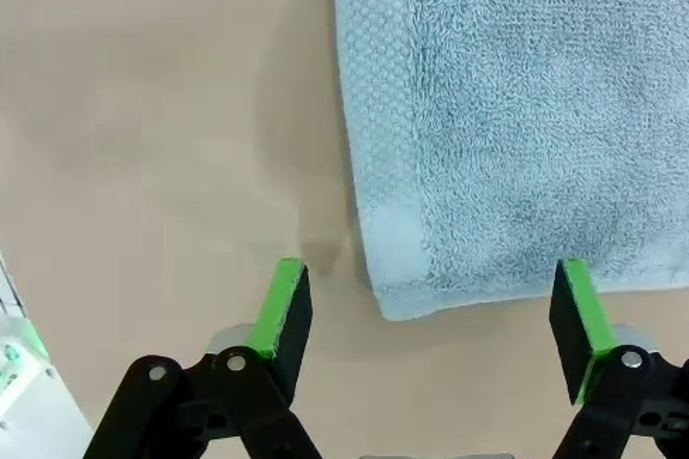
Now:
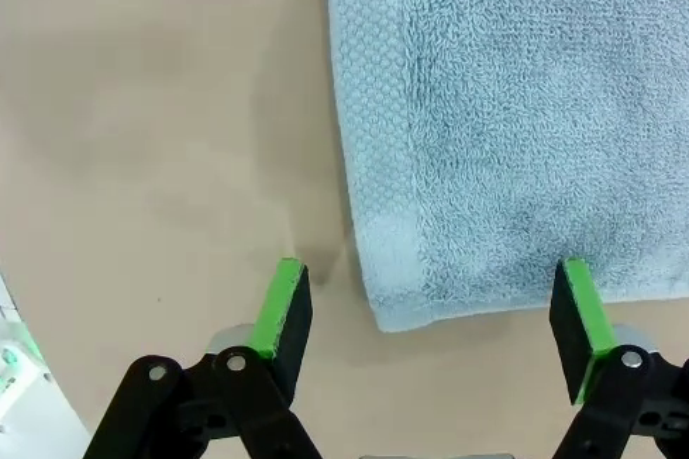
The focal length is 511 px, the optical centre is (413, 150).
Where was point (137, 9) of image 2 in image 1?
[144, 0]
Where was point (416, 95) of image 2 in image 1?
[420, 84]
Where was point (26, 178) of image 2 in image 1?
[30, 169]
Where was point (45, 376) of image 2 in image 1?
[48, 372]
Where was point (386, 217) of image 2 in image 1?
[391, 205]
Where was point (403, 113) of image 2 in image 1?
[408, 102]
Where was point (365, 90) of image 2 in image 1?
[371, 80]
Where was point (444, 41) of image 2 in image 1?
[448, 31]
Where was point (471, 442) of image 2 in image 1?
[474, 433]
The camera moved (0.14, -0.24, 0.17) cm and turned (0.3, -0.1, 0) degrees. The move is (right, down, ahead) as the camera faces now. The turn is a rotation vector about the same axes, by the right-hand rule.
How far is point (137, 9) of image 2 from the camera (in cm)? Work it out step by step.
Same point in image 1: (144, 0)
Lens distortion: too large to triangulate
Estimated depth ≈ 12.4 cm
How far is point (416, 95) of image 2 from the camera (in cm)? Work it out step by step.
Same point in image 1: (420, 84)
Lens distortion: small
Corrected for the turn = (420, 84) rotated by (-0.3, 0.1, 0) degrees = (421, 87)
Disparity in y = 87 − 95 = -8 px, too small to triangulate
Estimated depth ≈ 13.4 cm
